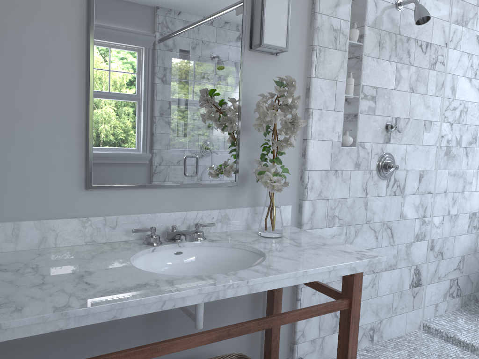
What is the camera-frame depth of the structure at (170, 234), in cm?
177.5
